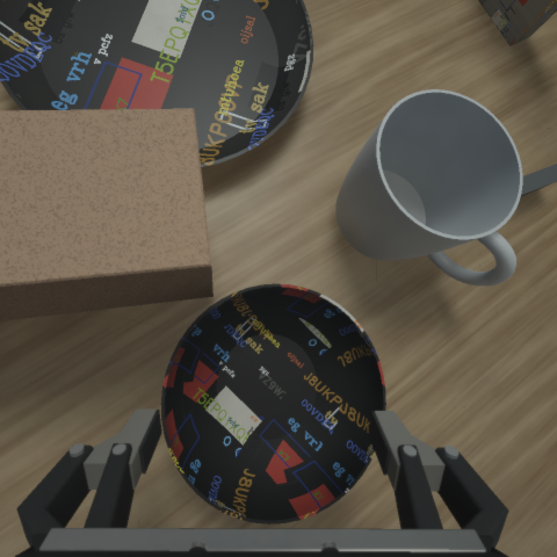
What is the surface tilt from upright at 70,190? 90 degrees
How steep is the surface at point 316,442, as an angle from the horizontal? 43 degrees
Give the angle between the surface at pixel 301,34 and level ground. 44 degrees
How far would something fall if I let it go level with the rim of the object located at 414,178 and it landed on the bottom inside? 77 millimeters
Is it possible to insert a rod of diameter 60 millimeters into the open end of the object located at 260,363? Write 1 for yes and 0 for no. 1
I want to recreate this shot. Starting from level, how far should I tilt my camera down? 75 degrees
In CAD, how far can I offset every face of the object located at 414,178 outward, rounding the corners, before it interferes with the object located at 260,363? 50 millimeters
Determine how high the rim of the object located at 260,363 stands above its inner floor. 41 millimeters
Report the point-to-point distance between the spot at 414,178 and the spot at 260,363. 186 millimeters
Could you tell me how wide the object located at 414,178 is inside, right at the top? 86 millimeters
